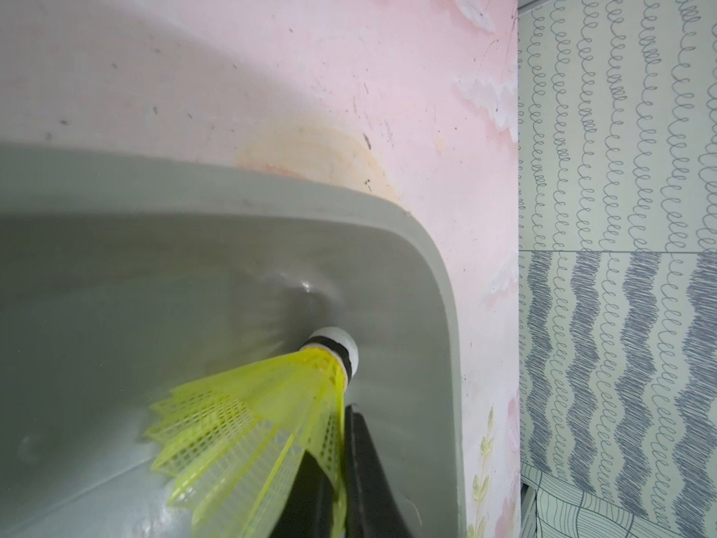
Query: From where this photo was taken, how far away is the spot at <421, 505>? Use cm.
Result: About 15.0cm.
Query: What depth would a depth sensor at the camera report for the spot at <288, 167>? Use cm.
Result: 13.3cm.
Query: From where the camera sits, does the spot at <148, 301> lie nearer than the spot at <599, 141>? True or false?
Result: True.
